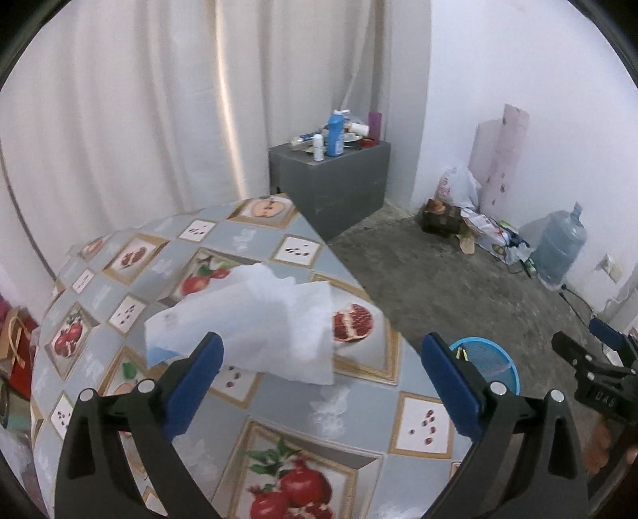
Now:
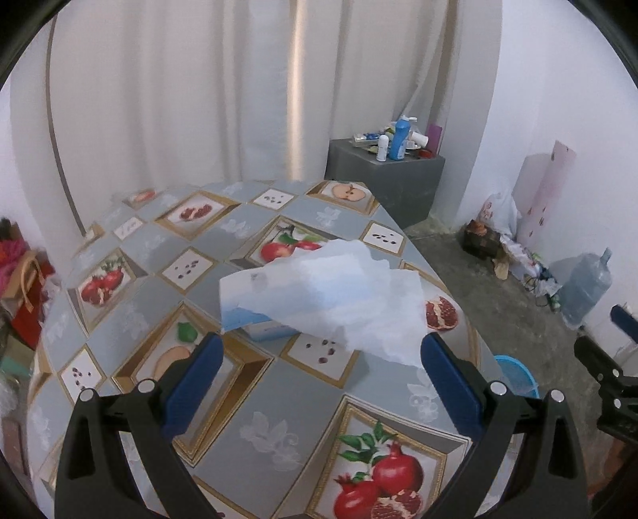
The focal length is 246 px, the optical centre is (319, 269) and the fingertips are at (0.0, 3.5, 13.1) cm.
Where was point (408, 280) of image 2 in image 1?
[314, 293]
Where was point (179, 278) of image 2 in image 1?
[121, 324]
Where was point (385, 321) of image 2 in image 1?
[285, 342]
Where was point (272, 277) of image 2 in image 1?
[181, 315]
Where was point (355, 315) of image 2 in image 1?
[255, 340]
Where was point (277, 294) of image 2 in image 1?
[184, 330]
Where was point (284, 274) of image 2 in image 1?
[190, 310]
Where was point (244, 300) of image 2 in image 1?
[160, 339]
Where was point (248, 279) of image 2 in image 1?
[162, 320]
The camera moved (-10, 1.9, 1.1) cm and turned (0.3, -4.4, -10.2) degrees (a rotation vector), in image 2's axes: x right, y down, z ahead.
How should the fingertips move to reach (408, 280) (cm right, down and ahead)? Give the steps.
Same point in image 1: (314, 293)
Lens distortion: small
Without the rotation = (314, 293) rotated by (-0.3, 4.4, 10.2) degrees = (329, 295)
Parallax in x = 329 - 408 = -79 px
Pixels from centre = 329 - 319 = 10 px
Depth = (focal length * move right - pixels from centre * move ahead) / parallax = (246 * (-10) - 10 * 1.1) / (-79) = (-2460 - 11) / (-79) = -2471 / (-79) = 31.3 cm
Right of the camera: about 11.9 cm
Down from the camera: about 1.5 cm
Offset = (right, down, depth) - fingertips = (11.9, 1.5, 31.3) - (0.0, 3.5, 13.1) = (11.9, -2.0, 18.2) cm
Between the fingers? no
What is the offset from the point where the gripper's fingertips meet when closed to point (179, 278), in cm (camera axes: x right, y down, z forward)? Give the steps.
Same point in image 1: (121, 324)
Lens distortion: too large to triangulate
Depth: about 28.2 cm
Right of the camera: about -18.1 cm
Down from the camera: about 1.3 cm
Offset = (right, down, depth) - fingertips = (-18.1, 1.3, 28.2) - (0.0, 3.5, 13.1) = (-18.1, -2.2, 15.1) cm
Between the fingers? no
